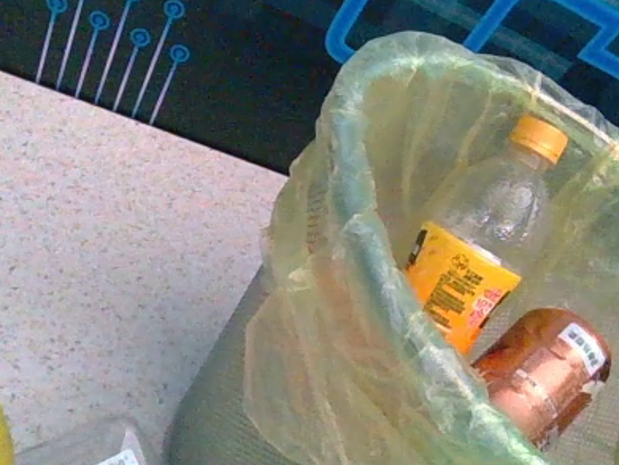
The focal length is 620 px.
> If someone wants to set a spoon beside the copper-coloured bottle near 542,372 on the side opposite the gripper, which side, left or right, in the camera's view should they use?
Right.
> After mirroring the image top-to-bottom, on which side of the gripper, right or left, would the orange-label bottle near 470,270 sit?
Right.
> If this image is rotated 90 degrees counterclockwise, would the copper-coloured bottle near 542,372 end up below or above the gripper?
Above.
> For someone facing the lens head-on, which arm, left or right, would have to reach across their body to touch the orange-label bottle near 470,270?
Right.
